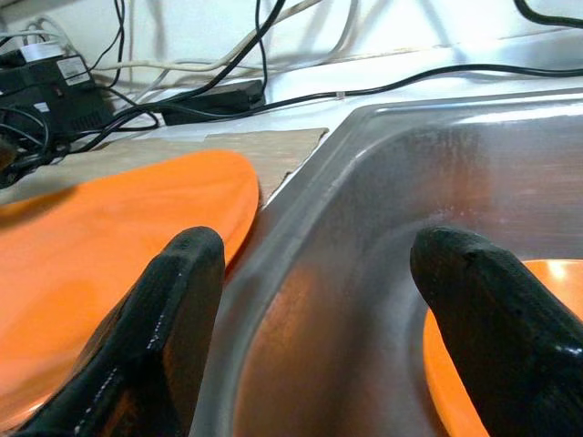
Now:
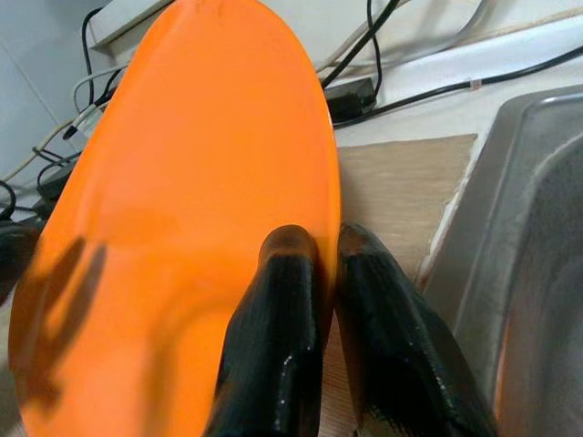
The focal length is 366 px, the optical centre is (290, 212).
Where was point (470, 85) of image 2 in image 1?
[336, 95]
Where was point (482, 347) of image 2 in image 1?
[278, 254]
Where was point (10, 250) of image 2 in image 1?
out of view
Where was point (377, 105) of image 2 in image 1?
[263, 103]
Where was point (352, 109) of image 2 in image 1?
[240, 104]
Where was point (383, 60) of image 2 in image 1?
[272, 66]
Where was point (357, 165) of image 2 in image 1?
[234, 146]
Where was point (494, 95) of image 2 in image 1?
[351, 104]
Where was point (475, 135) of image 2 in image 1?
[326, 128]
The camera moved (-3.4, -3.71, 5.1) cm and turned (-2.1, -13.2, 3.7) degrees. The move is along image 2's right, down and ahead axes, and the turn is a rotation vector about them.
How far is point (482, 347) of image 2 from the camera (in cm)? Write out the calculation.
Same point in image 1: (278, 254)
Lens distortion: small
Corrected for the turn = (278, 254) rotated by (2.1, 13.2, -3.7) degrees = (365, 239)
Parallax in x = 365 - 482 = -117 px
Pixels from centre = 365 - 290 = 75 px
Depth = (focal length * move right - pixels from centre * move ahead) / parallax = (366 * (-3.4) - 75 * 5.1) / (-117) = (-1244.4 - 382.5) / (-117) = -1626.9 / (-117) = 13.9 cm
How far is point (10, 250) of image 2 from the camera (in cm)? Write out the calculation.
Same point in image 1: out of view, so can't triangulate
Depth: about 19.6 cm
